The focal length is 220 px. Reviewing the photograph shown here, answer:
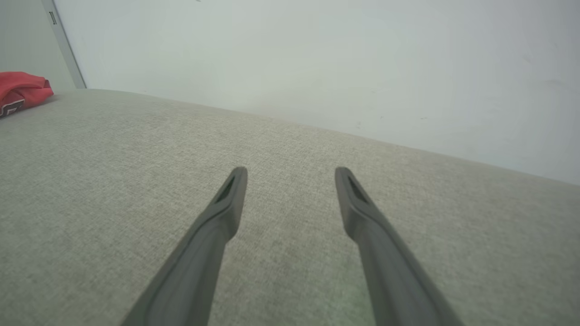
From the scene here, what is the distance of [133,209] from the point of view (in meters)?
0.148

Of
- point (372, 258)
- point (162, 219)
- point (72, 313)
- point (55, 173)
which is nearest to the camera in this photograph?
point (372, 258)

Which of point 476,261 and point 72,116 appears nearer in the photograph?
point 476,261

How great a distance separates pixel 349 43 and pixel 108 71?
81.6 centimetres

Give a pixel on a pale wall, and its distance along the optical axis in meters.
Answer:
(317,58), 0.426 meters

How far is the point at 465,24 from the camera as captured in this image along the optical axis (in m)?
0.312

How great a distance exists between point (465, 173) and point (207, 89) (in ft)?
1.875

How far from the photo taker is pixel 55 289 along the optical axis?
3.95 inches

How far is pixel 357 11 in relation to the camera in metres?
0.363

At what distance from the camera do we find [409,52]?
359 millimetres

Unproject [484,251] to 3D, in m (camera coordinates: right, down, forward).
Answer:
(0.117, 0.055, 0.127)

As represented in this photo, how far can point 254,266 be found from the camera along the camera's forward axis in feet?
0.379

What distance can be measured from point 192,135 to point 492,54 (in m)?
0.438

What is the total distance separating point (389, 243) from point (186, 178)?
0.528 ft

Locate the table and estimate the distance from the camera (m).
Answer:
[90, 180], 0.173 m

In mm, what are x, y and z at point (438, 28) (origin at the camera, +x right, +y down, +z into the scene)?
(230, -203, 328)

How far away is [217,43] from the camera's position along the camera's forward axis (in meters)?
0.505

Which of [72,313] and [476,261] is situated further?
[476,261]

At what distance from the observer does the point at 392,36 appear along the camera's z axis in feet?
1.178

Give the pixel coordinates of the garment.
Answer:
(22, 88)
